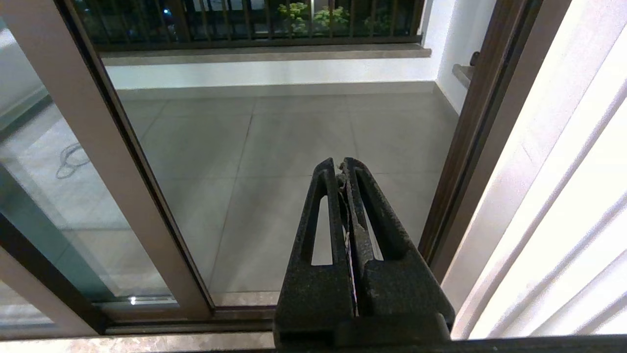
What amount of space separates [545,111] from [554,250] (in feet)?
0.64

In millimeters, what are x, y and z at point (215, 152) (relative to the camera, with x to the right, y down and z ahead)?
(-525, -138, 1666)

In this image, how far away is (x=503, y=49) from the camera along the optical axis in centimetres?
43.1

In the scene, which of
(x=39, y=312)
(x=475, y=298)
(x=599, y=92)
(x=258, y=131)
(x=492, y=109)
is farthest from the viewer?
(x=258, y=131)

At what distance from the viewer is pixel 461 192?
602 millimetres

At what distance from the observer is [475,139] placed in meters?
0.53

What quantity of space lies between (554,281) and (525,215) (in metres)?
0.10

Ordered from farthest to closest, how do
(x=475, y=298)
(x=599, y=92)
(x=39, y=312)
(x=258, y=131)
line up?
(x=258, y=131), (x=39, y=312), (x=475, y=298), (x=599, y=92)

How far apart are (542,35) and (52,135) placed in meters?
0.76

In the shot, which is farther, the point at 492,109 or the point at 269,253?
the point at 269,253

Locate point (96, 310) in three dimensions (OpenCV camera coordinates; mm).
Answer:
(-693, 420, 987)

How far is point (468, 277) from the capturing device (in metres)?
0.64

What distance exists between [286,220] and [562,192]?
1.01 metres

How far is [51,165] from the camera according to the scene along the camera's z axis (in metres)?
0.60

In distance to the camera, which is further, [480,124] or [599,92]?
[480,124]

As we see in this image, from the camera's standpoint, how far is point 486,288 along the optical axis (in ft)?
1.96

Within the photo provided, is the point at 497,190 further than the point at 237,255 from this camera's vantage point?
No

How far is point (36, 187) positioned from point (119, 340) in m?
0.62

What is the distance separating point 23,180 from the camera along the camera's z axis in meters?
0.63

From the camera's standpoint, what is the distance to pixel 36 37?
0.42 metres

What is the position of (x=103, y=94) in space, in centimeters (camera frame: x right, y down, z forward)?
(-33.0, -13.0, 48.5)

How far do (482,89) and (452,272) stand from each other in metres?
0.42

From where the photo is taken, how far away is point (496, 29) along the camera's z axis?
0.43 m
